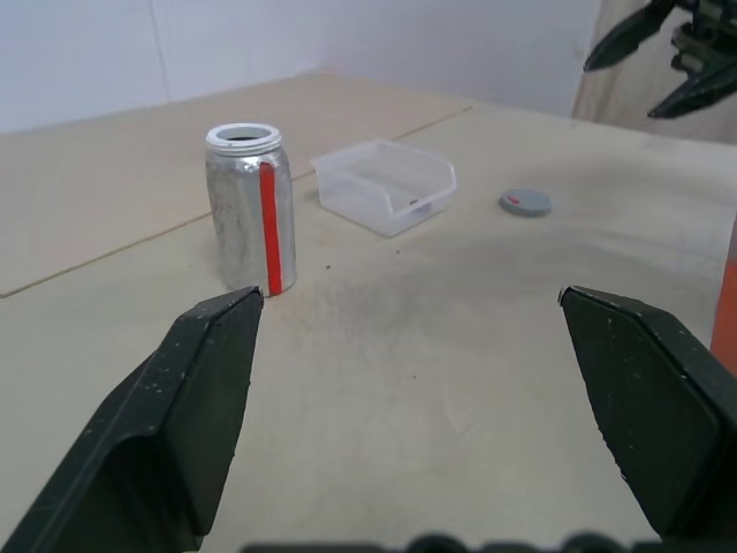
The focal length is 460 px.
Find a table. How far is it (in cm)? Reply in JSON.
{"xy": [413, 346], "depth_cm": 25.9}
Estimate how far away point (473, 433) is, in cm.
21.2
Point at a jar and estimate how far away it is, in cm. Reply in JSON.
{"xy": [250, 209], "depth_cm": 26.8}
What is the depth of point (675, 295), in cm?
31.2
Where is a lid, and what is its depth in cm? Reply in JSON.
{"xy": [525, 204], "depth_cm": 40.5}
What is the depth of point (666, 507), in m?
0.068
